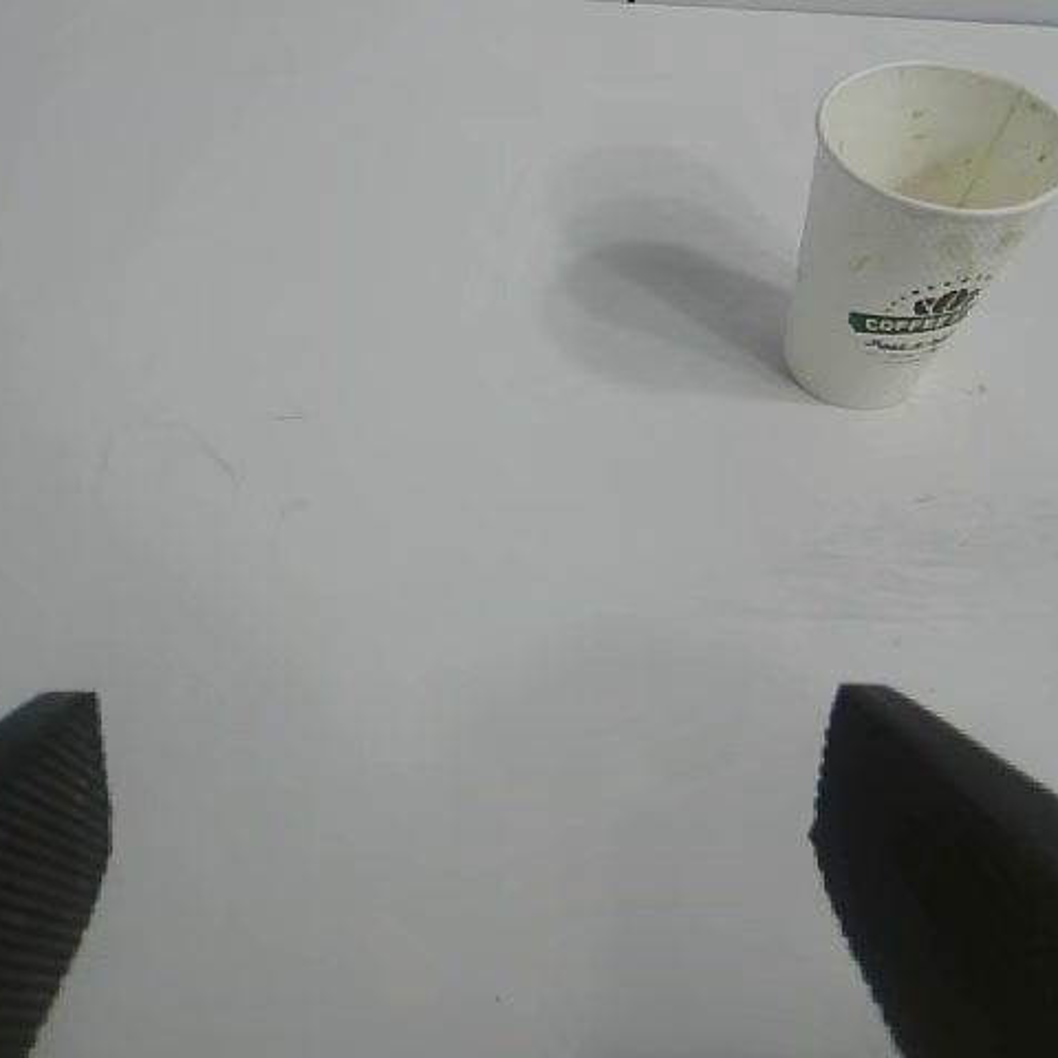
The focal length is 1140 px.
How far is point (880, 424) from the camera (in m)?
0.472
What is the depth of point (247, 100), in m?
0.589
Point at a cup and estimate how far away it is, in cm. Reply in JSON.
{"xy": [937, 166], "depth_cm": 44.9}
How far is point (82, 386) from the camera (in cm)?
48.0
